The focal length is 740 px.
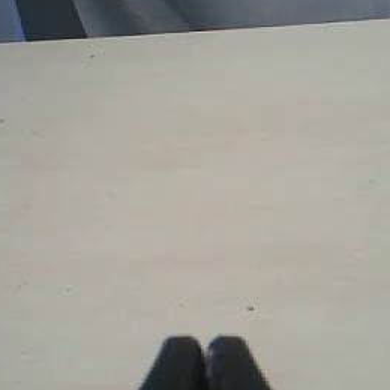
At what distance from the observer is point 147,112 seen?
0.56 m

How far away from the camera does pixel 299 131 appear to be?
51.5 centimetres

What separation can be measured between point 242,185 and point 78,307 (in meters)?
0.14

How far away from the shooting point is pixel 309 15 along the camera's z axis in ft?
2.72

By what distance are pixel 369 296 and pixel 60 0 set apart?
0.75 metres

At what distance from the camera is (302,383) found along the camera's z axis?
0.33 meters

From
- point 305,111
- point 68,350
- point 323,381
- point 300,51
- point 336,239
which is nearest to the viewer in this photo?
point 323,381

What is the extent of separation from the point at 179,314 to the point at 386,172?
16.9 cm

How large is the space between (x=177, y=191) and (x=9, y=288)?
0.12 m

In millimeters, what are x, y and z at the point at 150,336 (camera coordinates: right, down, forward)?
(-22, 70, 365)

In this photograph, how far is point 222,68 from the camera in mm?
614

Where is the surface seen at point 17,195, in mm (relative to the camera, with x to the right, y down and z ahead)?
(-117, 0, 485)

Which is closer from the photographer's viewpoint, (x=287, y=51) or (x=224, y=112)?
(x=224, y=112)

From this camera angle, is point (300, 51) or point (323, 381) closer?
point (323, 381)

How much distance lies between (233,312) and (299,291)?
0.04 m

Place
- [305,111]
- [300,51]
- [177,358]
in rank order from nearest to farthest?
[177,358]
[305,111]
[300,51]

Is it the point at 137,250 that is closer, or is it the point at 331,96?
the point at 137,250

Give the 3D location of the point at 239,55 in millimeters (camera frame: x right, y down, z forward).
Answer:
(38, -121, 633)

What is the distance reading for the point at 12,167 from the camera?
1.695 feet

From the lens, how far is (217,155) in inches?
19.69

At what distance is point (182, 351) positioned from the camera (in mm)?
111

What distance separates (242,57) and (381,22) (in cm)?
13.5

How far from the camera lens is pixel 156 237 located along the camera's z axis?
0.43m
